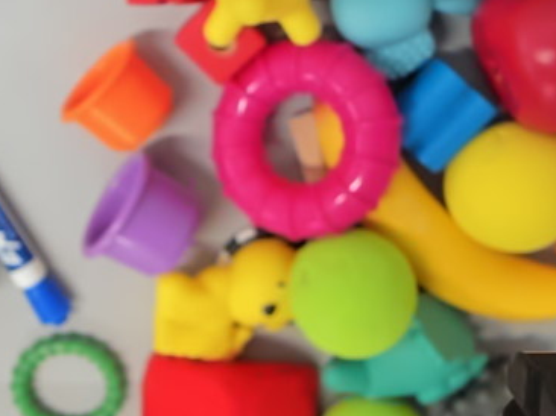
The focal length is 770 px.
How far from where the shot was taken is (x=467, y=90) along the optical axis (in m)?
0.358

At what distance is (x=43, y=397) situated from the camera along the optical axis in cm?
44.4

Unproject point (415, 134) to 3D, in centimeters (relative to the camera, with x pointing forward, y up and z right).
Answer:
(36.4, 3.5, 6.4)

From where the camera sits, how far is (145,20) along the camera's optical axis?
0.373 meters

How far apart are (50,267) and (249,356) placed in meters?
0.121

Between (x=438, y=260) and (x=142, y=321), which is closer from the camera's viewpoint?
(x=438, y=260)

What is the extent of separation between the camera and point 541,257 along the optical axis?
16.61 inches

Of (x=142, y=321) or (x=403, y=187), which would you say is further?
(x=142, y=321)

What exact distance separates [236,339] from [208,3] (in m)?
0.180

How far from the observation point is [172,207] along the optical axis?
364mm

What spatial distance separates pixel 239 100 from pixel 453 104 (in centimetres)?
10.0

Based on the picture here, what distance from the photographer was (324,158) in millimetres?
379

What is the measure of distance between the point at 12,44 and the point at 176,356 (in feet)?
0.611

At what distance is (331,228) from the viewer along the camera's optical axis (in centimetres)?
36.0

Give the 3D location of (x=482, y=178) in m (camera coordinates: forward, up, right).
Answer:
(0.361, 0.014, 0.094)

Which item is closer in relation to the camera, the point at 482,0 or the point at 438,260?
the point at 482,0

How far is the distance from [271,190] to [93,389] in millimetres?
170

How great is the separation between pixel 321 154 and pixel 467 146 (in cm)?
6.9

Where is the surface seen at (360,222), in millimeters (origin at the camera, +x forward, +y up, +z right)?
(385, -7, 41)

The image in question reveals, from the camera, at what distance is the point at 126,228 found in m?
0.351

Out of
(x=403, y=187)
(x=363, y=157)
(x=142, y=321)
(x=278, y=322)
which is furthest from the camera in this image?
(x=142, y=321)

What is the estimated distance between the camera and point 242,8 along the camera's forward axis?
0.992ft

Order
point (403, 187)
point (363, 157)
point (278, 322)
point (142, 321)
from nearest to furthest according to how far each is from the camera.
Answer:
1. point (363, 157)
2. point (403, 187)
3. point (278, 322)
4. point (142, 321)
